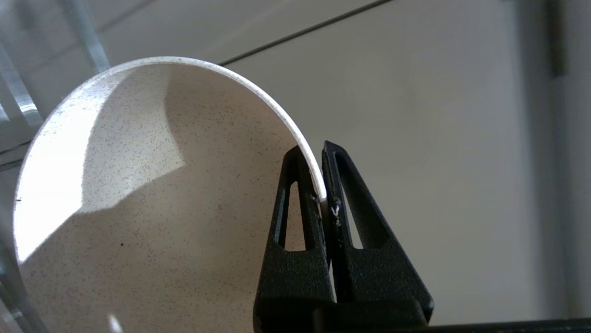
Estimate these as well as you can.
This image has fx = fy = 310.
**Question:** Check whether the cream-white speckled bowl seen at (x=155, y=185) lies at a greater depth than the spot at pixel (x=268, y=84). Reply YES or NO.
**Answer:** NO

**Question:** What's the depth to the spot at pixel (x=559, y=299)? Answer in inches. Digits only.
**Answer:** 9.1

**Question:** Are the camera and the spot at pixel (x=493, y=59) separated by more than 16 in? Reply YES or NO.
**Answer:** NO

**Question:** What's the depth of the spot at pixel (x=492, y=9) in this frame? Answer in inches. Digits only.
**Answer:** 7.2

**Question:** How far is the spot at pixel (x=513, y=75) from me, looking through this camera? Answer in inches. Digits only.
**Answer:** 7.6

